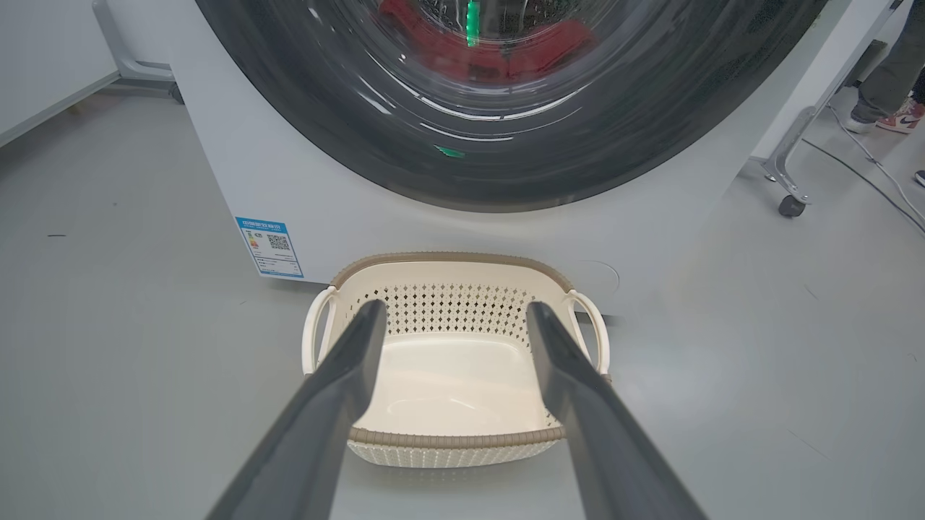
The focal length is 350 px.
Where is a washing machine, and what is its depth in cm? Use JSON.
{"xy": [535, 128], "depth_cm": 32.5}
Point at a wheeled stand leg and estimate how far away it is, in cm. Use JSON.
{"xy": [795, 203], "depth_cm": 85.8}
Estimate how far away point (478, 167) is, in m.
0.336
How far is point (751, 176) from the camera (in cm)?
101.5
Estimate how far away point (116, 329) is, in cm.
46.3
